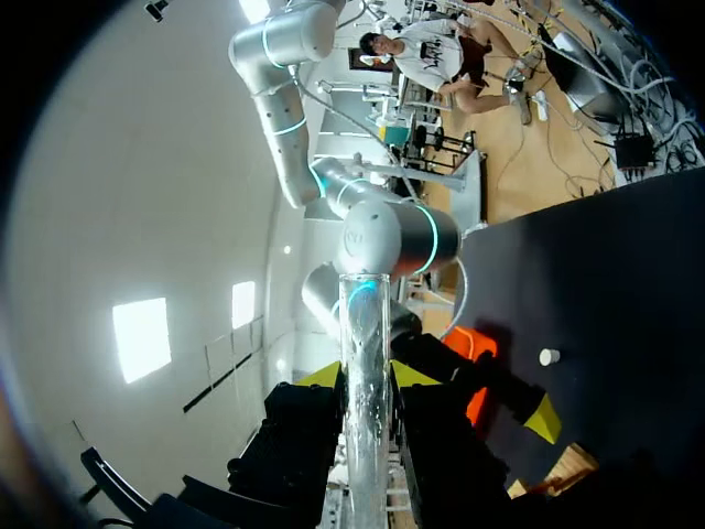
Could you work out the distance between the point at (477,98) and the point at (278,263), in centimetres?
378.4 cm.
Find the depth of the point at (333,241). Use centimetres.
515.4 cm.
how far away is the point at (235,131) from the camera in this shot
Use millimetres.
2002 mm.
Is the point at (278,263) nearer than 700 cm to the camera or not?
Yes.
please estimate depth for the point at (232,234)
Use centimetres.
249.2 cm.
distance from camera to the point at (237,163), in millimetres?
2252 mm.
